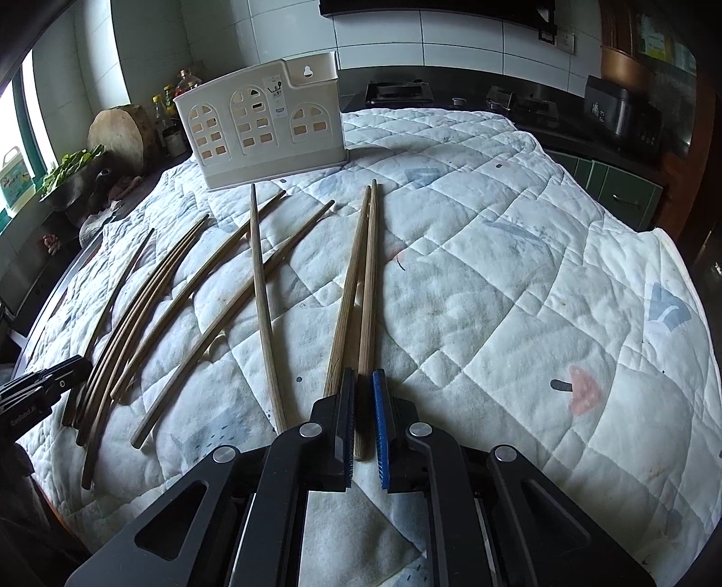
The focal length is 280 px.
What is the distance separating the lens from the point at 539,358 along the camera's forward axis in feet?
0.411

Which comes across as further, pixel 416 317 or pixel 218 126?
pixel 218 126

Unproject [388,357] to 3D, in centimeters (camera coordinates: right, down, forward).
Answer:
(1.5, 2.5, 13.9)

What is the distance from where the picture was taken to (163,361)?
0.487 feet

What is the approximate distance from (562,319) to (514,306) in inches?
1.37

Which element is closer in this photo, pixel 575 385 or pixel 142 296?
pixel 575 385

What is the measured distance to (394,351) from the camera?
0.140 metres

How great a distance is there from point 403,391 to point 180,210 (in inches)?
13.90

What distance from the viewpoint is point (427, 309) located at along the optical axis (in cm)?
15.5

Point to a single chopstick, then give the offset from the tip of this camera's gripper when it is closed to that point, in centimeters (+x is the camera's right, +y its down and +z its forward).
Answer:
[261, 297], offset (-6.1, -4.3, 3.5)

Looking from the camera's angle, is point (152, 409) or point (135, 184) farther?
point (135, 184)

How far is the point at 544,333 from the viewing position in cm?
13.4

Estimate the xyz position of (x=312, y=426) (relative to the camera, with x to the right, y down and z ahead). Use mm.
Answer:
(-14, 35, 77)

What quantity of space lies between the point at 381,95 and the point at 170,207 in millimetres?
717

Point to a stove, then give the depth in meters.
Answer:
(397,92), 0.665 meters

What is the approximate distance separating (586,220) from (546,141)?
529 millimetres

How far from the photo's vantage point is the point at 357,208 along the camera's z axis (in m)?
0.232

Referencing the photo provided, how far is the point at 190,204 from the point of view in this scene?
0.992ft

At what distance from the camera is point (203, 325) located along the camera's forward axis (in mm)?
164
